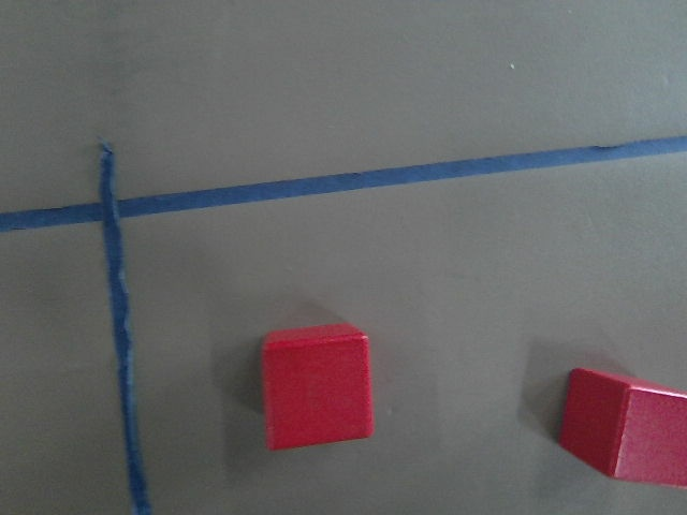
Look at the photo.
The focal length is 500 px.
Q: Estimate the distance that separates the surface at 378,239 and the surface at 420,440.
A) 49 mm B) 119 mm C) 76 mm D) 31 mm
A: B
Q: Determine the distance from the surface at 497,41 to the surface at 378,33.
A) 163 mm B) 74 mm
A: B
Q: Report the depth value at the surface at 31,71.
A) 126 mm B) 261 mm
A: B
